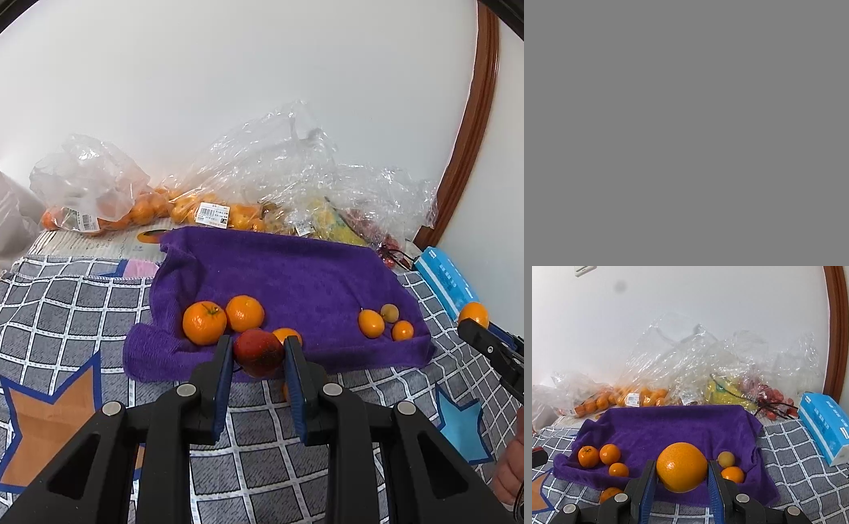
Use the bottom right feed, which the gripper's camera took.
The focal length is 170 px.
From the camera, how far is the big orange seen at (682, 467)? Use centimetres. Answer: 9.7 cm
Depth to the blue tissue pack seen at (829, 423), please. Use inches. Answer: 9.1 in
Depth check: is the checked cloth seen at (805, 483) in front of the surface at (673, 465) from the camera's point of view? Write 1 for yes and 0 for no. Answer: 0
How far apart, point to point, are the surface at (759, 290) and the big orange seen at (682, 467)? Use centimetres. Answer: 51.0 cm
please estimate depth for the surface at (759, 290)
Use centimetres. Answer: 40.7 cm
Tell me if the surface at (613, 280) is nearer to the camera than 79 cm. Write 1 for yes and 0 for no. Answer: 1
